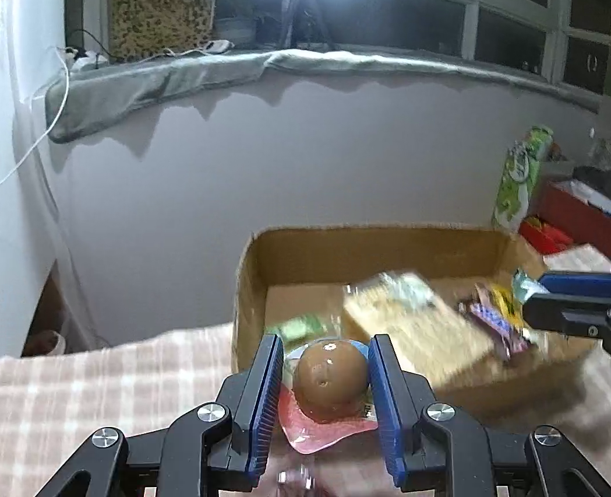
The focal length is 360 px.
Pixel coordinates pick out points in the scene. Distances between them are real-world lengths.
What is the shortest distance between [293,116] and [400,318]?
49.1cm

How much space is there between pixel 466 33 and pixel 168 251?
1.627 m

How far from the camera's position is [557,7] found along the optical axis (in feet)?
4.481

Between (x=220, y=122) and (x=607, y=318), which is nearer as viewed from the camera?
(x=607, y=318)

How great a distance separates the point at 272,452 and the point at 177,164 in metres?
0.537

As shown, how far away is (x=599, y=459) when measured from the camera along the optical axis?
16.7cm

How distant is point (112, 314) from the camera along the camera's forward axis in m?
0.720

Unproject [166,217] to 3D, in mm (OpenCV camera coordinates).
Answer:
(-269, -59, 655)

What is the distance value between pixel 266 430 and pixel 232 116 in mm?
600

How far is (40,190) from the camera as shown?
529 millimetres

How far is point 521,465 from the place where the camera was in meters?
0.059

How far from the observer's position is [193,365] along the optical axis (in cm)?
26.6

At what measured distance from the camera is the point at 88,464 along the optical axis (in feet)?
0.185

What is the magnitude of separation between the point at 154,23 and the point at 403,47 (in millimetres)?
1033

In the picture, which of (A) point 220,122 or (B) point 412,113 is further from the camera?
(B) point 412,113

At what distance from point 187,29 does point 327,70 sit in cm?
74.1

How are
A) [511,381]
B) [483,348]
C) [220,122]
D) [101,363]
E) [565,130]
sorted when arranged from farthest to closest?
1. [565,130]
2. [220,122]
3. [101,363]
4. [483,348]
5. [511,381]

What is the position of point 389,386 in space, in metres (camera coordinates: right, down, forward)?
(0.023, 0.037, 0.090)

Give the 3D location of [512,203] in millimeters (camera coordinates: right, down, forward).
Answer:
(568, -127, 867)

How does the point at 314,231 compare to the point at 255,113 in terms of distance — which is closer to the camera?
the point at 314,231

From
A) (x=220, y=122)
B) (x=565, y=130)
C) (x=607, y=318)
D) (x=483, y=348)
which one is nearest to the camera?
(x=607, y=318)

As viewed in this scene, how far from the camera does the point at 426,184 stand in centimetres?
80.7

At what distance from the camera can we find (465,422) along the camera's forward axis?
7.1 centimetres
